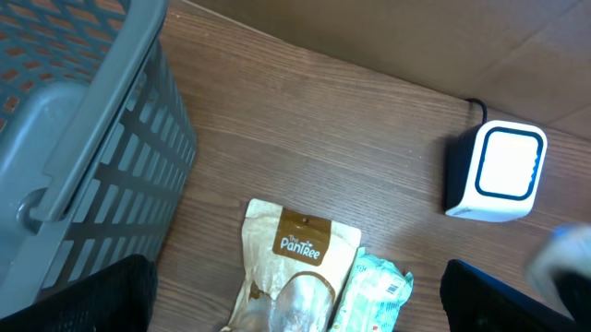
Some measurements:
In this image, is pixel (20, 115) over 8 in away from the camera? Yep
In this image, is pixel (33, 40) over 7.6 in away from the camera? Yep
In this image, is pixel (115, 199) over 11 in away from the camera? Nope
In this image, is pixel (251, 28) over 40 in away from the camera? Nope
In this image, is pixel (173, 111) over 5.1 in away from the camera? Yep
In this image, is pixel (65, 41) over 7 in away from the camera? Yep
